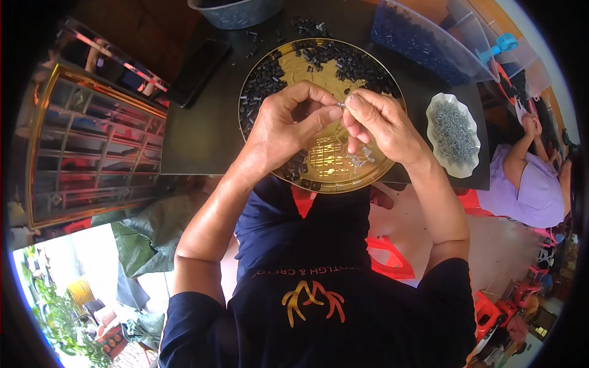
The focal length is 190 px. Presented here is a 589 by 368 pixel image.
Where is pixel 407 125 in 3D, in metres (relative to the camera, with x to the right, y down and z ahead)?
(0.123, -0.073, 0.175)

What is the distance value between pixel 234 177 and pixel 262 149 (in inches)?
2.00

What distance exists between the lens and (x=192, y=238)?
0.253m

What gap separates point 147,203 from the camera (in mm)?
577

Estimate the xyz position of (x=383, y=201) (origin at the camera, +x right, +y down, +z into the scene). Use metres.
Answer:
(0.498, 0.058, 1.012)

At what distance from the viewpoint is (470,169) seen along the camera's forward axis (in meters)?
0.288

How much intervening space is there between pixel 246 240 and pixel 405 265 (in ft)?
2.266

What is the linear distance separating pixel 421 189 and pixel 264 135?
23.6cm

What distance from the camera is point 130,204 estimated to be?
0.552 metres

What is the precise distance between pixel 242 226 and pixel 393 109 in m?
0.421

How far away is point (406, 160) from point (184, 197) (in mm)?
770

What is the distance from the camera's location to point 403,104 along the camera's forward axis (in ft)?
0.972

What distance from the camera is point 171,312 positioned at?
6.56 inches

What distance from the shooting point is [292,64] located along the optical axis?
0.294 metres

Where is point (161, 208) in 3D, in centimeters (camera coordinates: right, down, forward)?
(-53.3, 6.7, 60.2)

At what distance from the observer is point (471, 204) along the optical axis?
61.8 cm

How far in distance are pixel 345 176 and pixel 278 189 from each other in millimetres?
208

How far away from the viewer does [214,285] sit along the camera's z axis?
25.6 cm
